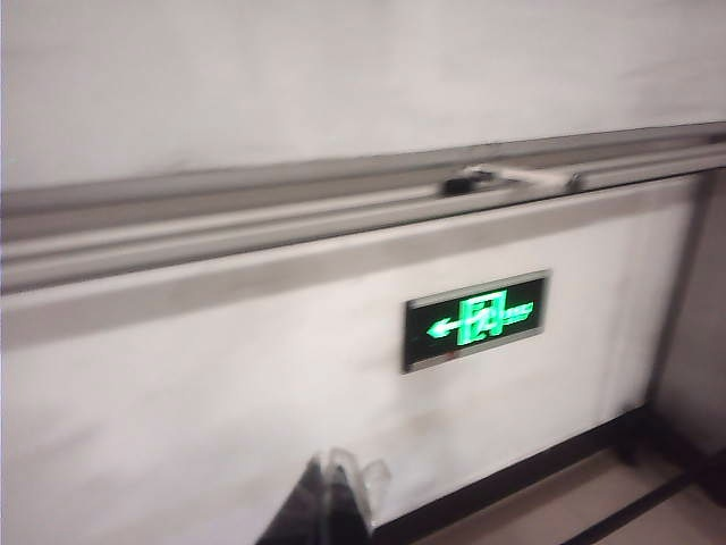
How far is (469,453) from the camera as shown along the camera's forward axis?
3.924ft

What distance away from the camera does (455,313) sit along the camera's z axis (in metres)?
0.987

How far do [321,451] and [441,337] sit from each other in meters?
0.307

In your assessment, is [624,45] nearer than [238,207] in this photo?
No

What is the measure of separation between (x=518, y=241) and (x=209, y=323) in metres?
0.592

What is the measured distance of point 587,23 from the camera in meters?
0.553

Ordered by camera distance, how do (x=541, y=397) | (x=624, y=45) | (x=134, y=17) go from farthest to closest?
(x=541, y=397) > (x=624, y=45) > (x=134, y=17)

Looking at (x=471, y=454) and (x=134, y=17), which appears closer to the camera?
(x=134, y=17)

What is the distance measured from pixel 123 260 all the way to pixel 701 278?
4.509ft

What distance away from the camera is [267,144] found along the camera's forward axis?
0.435 meters

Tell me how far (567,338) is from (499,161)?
77.5cm

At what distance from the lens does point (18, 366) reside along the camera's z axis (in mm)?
624

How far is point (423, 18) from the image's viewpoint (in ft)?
1.505

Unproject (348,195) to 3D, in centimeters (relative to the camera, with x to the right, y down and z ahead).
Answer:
(-2.2, -7.1, 46.8)

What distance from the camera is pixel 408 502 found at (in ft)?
3.775

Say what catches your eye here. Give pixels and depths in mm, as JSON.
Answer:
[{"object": "marker", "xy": [511, 177], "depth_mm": 532}]

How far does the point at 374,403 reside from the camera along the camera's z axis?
37.93 inches

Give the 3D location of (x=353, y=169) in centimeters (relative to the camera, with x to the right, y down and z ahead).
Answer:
(-1.8, -9.7, 47.7)
